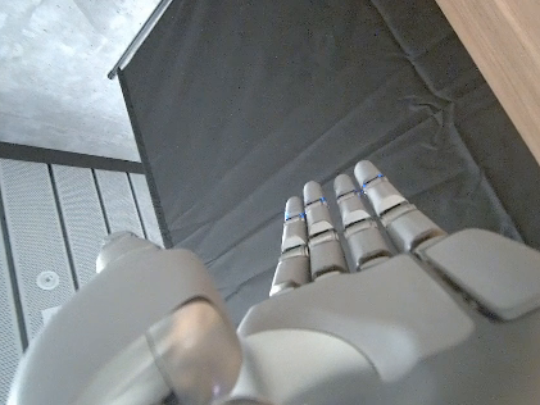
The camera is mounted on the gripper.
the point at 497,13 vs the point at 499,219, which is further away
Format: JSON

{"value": "point at 499,219"}

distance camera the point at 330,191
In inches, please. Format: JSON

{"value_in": 23.4}

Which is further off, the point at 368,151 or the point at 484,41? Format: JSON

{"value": "point at 368,151"}

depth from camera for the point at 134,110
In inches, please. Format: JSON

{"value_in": 38.7}

